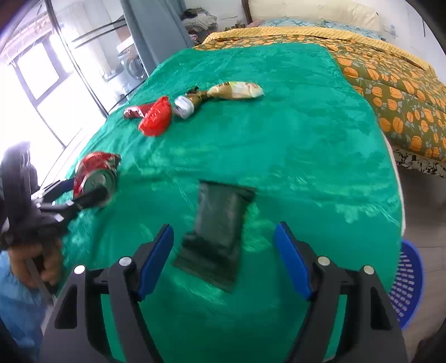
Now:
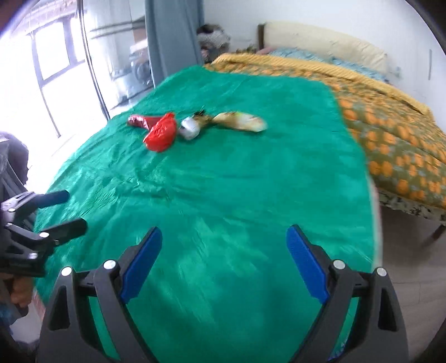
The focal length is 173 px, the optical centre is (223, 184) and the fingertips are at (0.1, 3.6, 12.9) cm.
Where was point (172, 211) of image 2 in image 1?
[174, 192]
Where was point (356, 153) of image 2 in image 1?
[365, 107]
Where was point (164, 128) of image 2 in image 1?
[158, 112]
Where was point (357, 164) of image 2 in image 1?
[368, 119]
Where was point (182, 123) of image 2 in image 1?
[176, 103]
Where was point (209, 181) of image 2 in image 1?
[209, 154]
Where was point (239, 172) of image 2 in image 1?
[241, 141]
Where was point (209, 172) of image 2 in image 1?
[208, 146]
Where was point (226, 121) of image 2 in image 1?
[221, 92]
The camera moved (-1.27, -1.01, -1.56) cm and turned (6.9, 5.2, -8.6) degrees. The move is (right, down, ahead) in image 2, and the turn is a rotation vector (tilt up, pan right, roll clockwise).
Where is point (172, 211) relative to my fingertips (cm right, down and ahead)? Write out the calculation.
Same point in image 1: (174, 192)
Lens distortion: small
With the camera's turn undone = (174, 192) rotated by (-6.9, -5.2, 8.6) degrees = (154, 205)
Disparity in x = 154 - 172 = -18 px
Pixels from centre = 154 - 223 = -69 px
Depth = (focal length × move right - pixels from centre × move ahead) / disparity = (173 × (-1.27) - (-69) × (-1.56)) / (-18) = (-219.71 - 107.64) / (-18) = -327.35 / (-18) = 18.2 cm
Right of the camera ≈ -5.6 cm
Down from the camera ≈ 3.0 cm
Offset = (right, down, depth) - fingertips = (-5.6, 3.0, 18.2) - (0.1, 3.6, 12.9) = (-5.7, -0.6, 5.3) cm
Between the fingers? no
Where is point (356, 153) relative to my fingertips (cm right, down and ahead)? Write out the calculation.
Same point in image 1: (365, 107)
Lens distortion: too large to triangulate
Estimated depth ≈ 22.2 cm
Right of the camera ≈ 22.4 cm
Down from the camera ≈ -5.2 cm
Offset = (right, down, depth) - fingertips = (22.4, -5.2, 22.2) - (0.1, 3.6, 12.9) = (22.3, -8.8, 9.3) cm
Between the fingers? no
